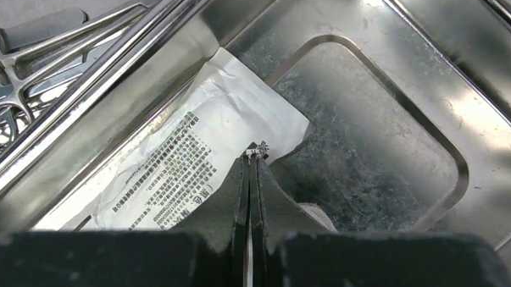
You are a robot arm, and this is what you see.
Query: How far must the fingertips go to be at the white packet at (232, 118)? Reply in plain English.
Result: Right now, the white packet at (232, 118) is 0.9 in from the gripper tips.
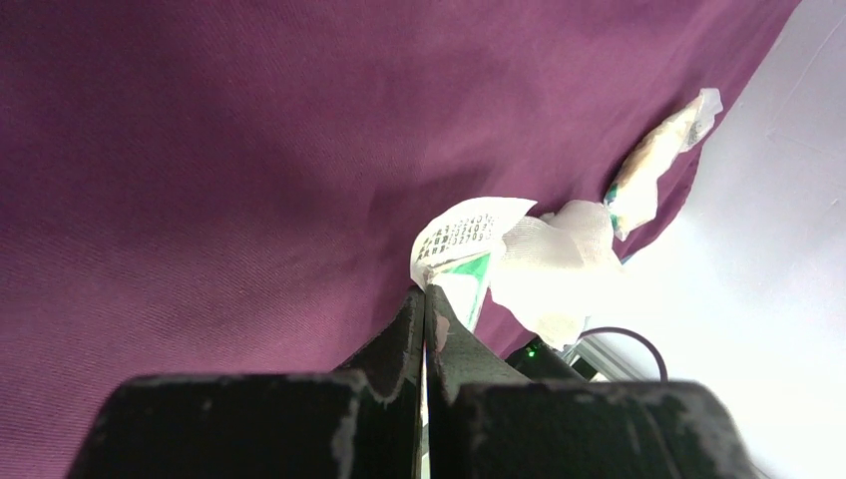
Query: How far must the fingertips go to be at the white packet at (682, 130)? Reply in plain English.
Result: Right now, the white packet at (682, 130) is 9.2 in from the gripper tips.
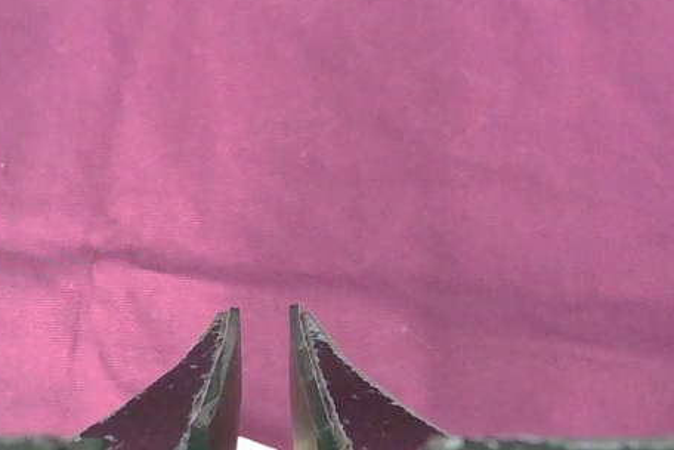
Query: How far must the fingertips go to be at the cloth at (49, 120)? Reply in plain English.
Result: Right now, the cloth at (49, 120) is 6.8 in from the gripper tips.
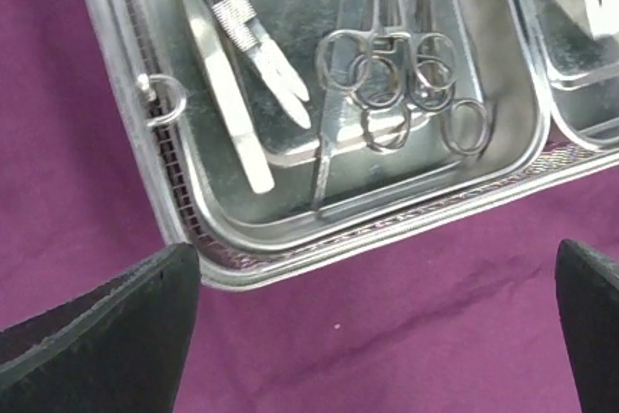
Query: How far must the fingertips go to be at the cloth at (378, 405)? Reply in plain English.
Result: Right now, the cloth at (378, 405) is 7.2 in from the gripper tips.
